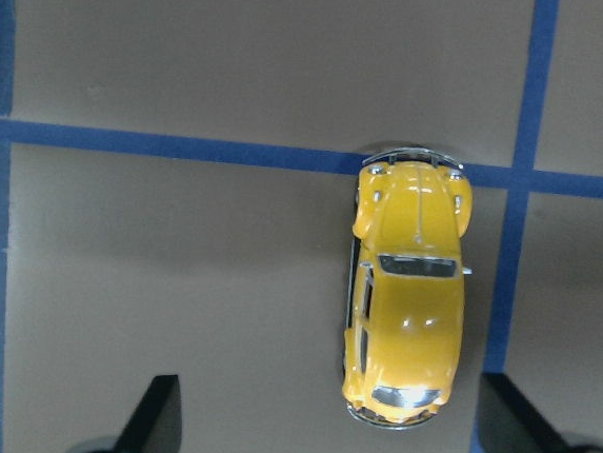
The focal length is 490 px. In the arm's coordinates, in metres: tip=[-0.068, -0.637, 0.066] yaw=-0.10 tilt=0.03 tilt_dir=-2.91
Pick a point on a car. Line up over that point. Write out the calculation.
Car: at (404, 312)
Where the gripper would land: (324, 313)
Offset right in the image ≈ 0.030 m
Offset up in the image ≈ 0.014 m
Image right, in the arm's axes = (cos(yaw), sin(yaw)) = (cos(-0.10), sin(-0.10)) = (0.995, -0.100)
Image up, in the arm's axes = (-sin(yaw), cos(yaw)) = (0.100, 0.995)
Move = offset right * image right + offset up * image up = 0.030 * (0.995, -0.100) + 0.014 * (0.100, 0.995) = (0.031, 0.011) m
Goal = tip + move = (-0.068, -0.637) + (0.031, 0.011) = (-0.037, -0.626) m
Distance to move = sqrt(0.031^2 + 0.011^2) = 0.033 m
Lined up before moving (within 0.02 m)? 0.033 >= 0.02, so no
